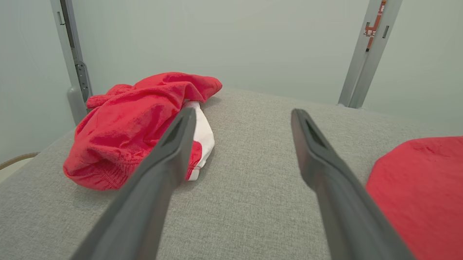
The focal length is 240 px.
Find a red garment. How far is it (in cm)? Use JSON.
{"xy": [120, 131], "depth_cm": 23.2}
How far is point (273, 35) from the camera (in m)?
0.718
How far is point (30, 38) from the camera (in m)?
0.557
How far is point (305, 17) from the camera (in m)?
0.677
